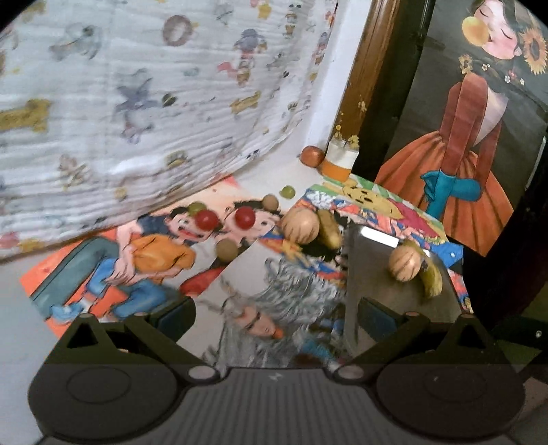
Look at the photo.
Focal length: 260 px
Who's farther from the camera here, point <305, 344> or point <308, 132>?
point <308, 132>
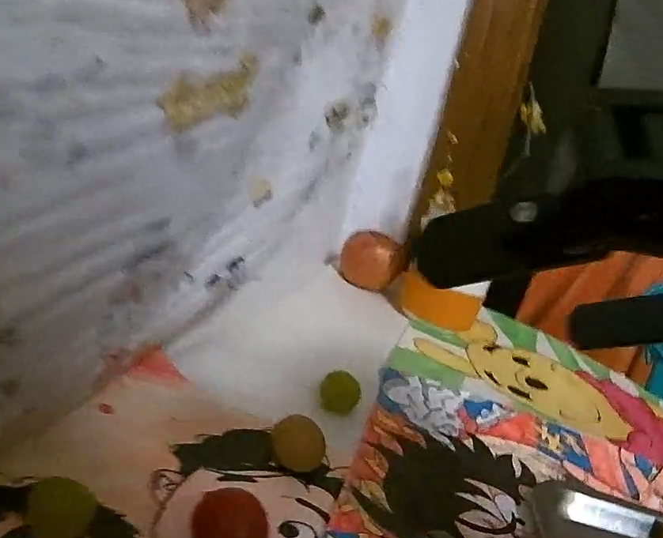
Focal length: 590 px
Who's farther from the camera here, point <229, 482> or point <83, 215>?
point <229, 482>
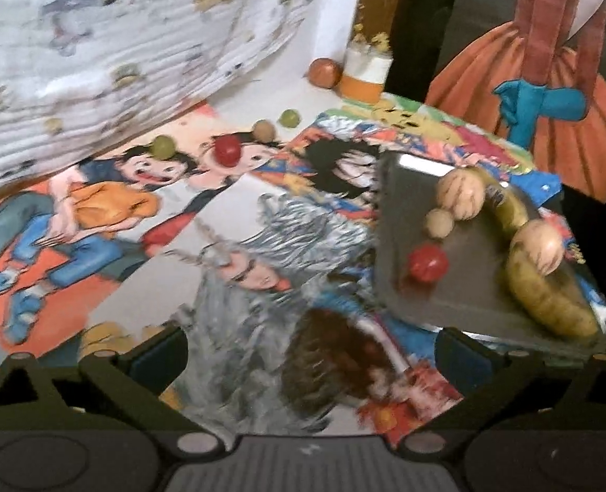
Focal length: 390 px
Who's farther from the camera here, point <369, 73> or point <352, 125>?
point <369, 73>
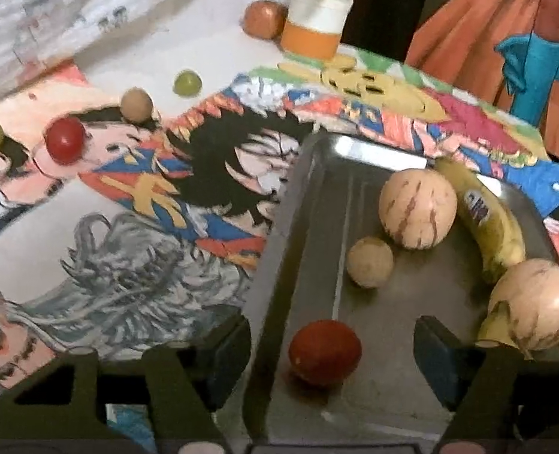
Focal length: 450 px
Who's farther from the camera here, point <135, 102> or point <183, 191>?
point <135, 102>
